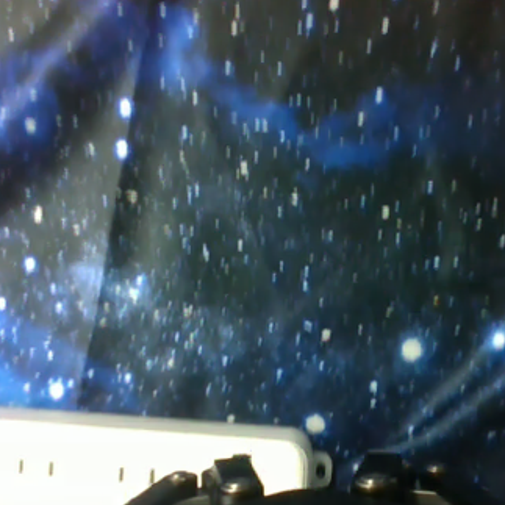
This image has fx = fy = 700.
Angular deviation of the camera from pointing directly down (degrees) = 9
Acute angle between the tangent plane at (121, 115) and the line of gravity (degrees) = 90
